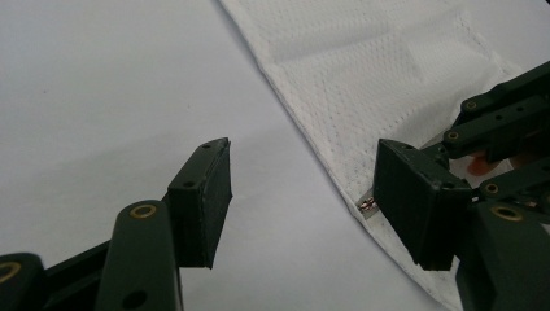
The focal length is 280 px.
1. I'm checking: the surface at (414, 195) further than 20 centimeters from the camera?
No.
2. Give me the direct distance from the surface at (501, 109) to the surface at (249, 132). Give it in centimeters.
14.5 centimeters.
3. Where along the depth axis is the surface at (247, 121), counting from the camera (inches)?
6.8 inches.
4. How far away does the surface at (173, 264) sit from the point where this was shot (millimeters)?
54 millimeters.
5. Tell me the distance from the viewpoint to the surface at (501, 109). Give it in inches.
6.2 inches.
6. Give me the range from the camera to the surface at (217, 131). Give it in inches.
6.4 inches.
